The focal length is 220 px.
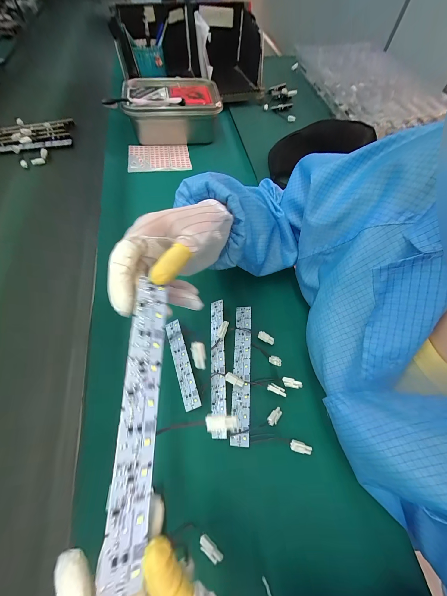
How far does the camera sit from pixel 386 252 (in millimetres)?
217

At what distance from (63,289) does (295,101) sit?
0.869 metres

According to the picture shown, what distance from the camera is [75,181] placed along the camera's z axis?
23.55 inches

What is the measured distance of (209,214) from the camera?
0.214 metres

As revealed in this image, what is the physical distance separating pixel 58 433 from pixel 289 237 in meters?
0.567

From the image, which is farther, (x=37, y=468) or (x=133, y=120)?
(x=133, y=120)

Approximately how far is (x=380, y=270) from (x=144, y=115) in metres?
0.603

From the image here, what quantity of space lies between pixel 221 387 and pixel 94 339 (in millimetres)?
207

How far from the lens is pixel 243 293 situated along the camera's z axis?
0.374m

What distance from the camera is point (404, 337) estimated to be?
0.587 feet

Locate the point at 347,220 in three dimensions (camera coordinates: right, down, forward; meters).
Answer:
(0.143, -0.090, 0.259)

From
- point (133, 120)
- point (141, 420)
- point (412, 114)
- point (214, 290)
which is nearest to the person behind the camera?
point (141, 420)

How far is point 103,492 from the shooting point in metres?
0.257

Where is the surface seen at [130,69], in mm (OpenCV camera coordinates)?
(-248, -613, 601)

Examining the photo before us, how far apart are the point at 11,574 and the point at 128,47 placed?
1.024 meters

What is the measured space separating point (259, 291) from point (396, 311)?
210 mm

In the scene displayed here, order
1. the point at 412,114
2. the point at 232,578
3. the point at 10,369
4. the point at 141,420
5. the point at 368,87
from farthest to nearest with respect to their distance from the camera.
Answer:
the point at 368,87 > the point at 412,114 > the point at 10,369 > the point at 232,578 > the point at 141,420

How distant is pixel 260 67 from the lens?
0.718m

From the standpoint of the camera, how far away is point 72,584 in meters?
0.117

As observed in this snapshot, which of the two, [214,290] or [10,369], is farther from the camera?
[10,369]

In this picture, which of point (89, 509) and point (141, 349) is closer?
point (141, 349)

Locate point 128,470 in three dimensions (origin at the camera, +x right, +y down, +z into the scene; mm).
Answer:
(-60, 108, 141)

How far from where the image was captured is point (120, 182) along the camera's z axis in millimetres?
607
